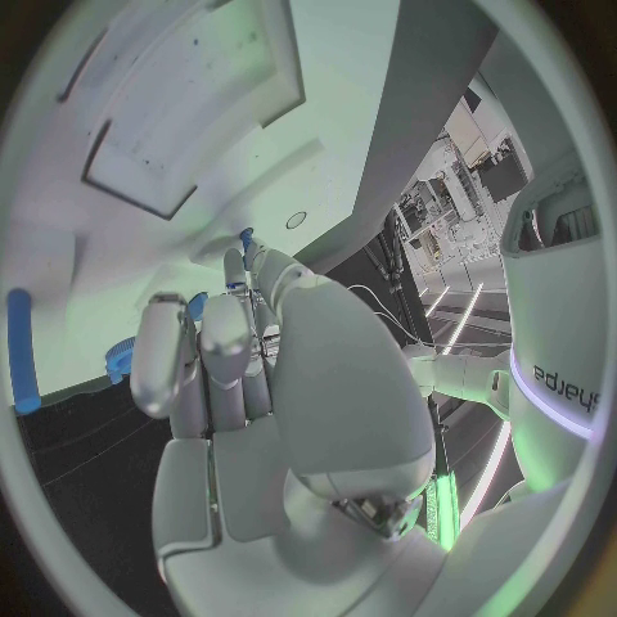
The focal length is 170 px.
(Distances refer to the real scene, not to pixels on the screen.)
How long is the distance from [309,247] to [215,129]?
0.23 metres

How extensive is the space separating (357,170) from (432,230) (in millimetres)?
3703

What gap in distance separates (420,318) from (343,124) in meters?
1.53

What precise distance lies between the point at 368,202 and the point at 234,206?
0.721ft

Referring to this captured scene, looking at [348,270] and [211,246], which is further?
[348,270]

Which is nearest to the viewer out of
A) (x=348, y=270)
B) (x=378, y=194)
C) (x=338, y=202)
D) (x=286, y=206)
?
(x=286, y=206)

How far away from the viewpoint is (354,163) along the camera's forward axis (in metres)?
0.13

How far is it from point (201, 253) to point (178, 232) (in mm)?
31

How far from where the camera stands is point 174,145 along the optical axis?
0.118 feet

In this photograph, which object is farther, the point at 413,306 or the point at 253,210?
the point at 413,306

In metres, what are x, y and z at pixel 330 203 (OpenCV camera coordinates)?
(0.031, -0.091, 0.174)

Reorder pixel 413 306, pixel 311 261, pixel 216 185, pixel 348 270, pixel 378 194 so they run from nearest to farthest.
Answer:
1. pixel 216 185
2. pixel 378 194
3. pixel 311 261
4. pixel 348 270
5. pixel 413 306

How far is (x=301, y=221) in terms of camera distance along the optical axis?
168mm

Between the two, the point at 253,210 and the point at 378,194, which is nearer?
the point at 253,210

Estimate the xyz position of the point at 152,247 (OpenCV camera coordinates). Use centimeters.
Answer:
(-8.9, -2.8, 7.7)

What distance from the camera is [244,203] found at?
0.10 metres

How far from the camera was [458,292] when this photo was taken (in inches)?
117.21

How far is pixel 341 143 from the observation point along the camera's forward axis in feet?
0.33

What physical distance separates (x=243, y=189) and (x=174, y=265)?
0.220 ft

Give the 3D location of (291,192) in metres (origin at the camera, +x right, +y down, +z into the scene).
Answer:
(-0.009, -0.070, 0.120)

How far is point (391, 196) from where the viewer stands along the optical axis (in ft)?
0.90

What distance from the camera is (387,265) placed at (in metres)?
0.67

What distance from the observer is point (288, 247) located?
207mm
